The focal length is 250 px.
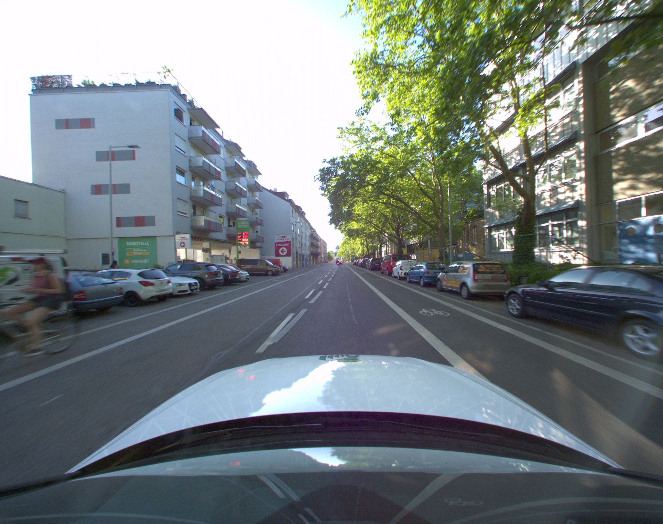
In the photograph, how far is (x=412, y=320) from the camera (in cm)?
600

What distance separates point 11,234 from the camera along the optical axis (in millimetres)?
17775

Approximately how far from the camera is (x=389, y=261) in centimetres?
2260

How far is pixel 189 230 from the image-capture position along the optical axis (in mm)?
23585

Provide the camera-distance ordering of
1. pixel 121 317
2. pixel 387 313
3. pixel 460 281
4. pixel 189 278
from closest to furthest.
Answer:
pixel 387 313
pixel 121 317
pixel 460 281
pixel 189 278

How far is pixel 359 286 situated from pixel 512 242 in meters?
8.31

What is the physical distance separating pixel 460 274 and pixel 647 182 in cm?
983

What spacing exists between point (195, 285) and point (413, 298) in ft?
34.6

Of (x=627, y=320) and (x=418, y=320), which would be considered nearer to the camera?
(x=627, y=320)

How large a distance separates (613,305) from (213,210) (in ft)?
102

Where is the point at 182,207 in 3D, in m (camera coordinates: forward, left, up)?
(22.66, 14.03, 4.74)

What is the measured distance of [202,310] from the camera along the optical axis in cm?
811

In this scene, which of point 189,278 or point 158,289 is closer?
point 158,289

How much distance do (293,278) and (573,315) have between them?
17007mm

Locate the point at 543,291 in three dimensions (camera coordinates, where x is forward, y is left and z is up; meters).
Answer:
(5.61, -4.69, -0.70)

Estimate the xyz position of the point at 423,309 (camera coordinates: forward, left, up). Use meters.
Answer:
(7.24, -2.54, -1.42)

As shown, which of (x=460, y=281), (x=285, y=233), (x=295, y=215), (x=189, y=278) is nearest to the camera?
(x=460, y=281)

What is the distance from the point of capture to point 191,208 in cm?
2405

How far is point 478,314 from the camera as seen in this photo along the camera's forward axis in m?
6.71

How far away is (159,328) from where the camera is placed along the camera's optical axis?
19.9ft

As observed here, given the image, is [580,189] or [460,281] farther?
[580,189]

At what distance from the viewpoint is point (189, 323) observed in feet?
21.1

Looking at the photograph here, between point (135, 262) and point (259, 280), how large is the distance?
1144 centimetres
